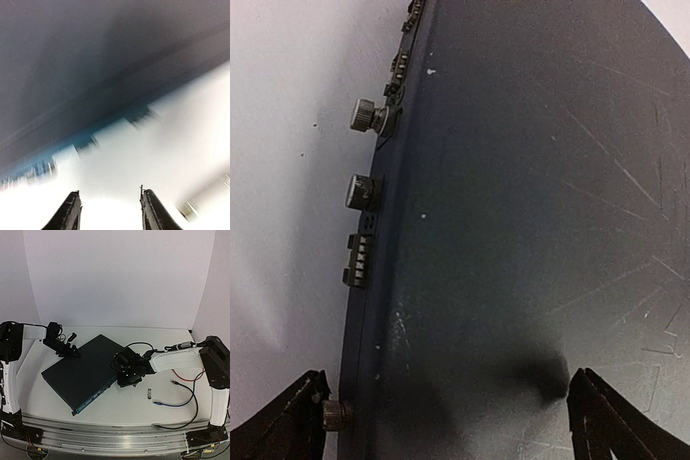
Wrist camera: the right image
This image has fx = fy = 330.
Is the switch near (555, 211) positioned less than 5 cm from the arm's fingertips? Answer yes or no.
No
